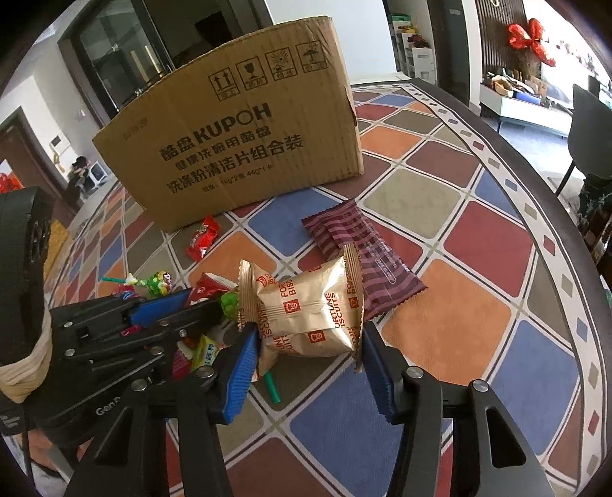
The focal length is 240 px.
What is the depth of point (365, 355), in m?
0.099
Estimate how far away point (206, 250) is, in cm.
20.5
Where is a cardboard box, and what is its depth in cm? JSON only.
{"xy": [256, 119], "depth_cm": 15.1}
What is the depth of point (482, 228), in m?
0.144
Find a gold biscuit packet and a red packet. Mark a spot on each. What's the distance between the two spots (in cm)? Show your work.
Gold biscuit packet: at (311, 314), depth ≈ 10.2 cm
Red packet: at (202, 239), depth ≈ 19.9 cm
Difference across the image ≈ 10.7 cm
Depth difference = 19.9 − 10.2 = 9.7 cm
Total distance = √(difference across the image² + depth difference²) = √(10.7² + 9.7²) = 14.4 cm
